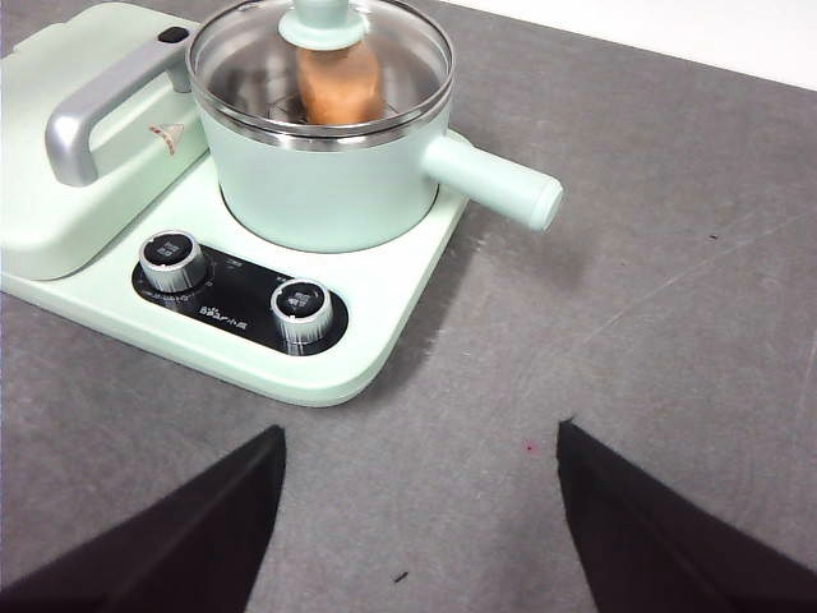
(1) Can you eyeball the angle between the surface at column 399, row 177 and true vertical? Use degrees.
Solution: approx. 2°
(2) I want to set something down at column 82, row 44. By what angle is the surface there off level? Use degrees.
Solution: approx. 1°
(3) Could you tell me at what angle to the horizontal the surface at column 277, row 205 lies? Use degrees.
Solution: approx. 88°
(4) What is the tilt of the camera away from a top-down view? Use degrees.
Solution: approx. 38°
